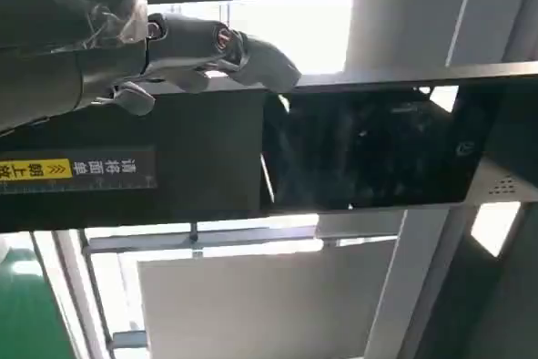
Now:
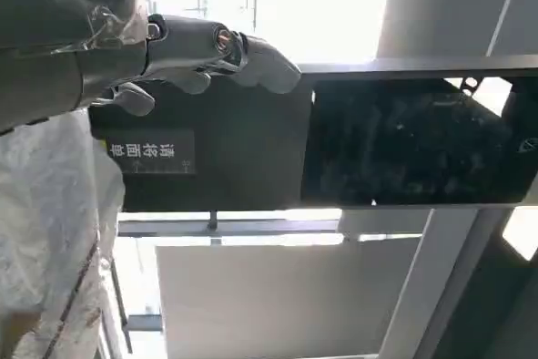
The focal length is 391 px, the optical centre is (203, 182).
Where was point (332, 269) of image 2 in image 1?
[313, 275]
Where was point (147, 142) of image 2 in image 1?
[109, 159]
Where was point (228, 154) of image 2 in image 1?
[189, 167]
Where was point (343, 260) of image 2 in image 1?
[324, 265]
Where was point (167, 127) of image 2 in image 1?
[129, 143]
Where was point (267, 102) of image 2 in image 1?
[222, 117]
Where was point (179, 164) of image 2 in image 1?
[142, 179]
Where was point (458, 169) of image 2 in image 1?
[404, 172]
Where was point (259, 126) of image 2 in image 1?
[217, 139]
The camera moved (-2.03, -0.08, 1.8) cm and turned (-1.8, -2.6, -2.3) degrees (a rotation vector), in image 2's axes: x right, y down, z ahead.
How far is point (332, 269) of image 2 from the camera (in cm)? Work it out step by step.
Same point in image 1: (313, 275)
Lens distortion: small
With the camera's turn undone = (313, 275) rotated by (1.8, 2.6, 2.3) degrees = (328, 268)
Shift in x = 328 - 332 = -4 px, too small to triangulate
Depth by eye ≈ 233.3 cm
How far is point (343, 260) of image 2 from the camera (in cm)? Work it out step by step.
Same point in image 1: (324, 265)
Lens distortion: small
With the camera's turn undone = (324, 265) rotated by (1.8, 2.6, 2.3) degrees = (340, 259)
Shift in x = 340 - 343 = -3 px, too small to triangulate
Depth by eye ≈ 231.2 cm
